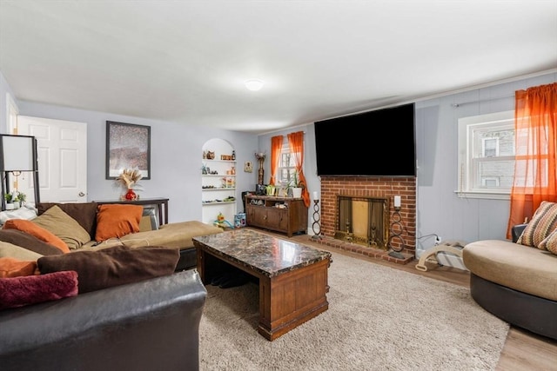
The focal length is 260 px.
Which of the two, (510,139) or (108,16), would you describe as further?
(510,139)

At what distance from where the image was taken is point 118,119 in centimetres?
463

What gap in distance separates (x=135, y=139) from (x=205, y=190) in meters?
1.75

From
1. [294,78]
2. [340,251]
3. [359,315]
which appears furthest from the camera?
[340,251]

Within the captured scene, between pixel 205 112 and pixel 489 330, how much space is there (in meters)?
4.39

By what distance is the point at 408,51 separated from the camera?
2.29 meters

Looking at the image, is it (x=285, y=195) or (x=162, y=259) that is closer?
(x=162, y=259)

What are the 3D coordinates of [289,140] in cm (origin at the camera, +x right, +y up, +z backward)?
(23, 97, -561)

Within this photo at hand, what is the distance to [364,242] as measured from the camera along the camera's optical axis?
4.39 meters

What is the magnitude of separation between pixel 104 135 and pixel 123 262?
4.27 m

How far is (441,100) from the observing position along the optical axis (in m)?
3.47

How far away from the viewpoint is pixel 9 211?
2371 millimetres

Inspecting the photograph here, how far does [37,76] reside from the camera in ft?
9.32

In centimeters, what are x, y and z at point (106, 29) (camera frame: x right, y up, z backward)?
(-128, 116, -195)

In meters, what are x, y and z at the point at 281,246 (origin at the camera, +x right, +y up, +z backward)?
(0.03, -0.58, -2.48)

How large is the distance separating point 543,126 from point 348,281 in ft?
8.35

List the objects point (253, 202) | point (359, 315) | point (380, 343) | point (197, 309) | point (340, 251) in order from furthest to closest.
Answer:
point (253, 202) → point (340, 251) → point (359, 315) → point (380, 343) → point (197, 309)

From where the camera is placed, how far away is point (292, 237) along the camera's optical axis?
502 cm

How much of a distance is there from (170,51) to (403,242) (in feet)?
12.3

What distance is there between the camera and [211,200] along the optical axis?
19.8 ft

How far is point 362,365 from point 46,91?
14.9 ft

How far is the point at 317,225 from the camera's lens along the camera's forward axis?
518 cm

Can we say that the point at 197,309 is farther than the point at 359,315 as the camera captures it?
No
